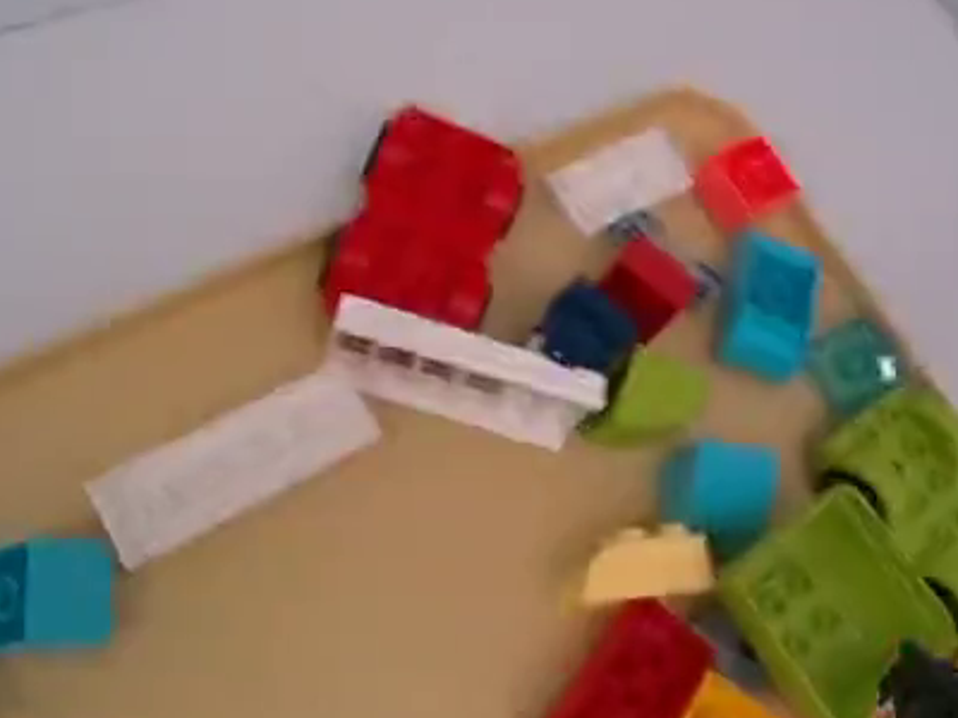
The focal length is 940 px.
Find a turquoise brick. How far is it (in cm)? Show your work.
Pixel: (56, 599)
Endpoints: (34, 540), (45, 650)
Size in pixels = sqrt((45 - 34)^2 + (650 - 540)^2) = 111 px
True size: about 3.3 cm
Distance from the camera = focal length * true size / size in pixels = 940 * 3.3 / 111 = 27.9 cm
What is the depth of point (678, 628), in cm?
31.9
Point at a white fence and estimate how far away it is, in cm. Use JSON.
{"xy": [468, 374], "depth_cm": 33.8}
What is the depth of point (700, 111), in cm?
43.0
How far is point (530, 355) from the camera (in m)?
0.33
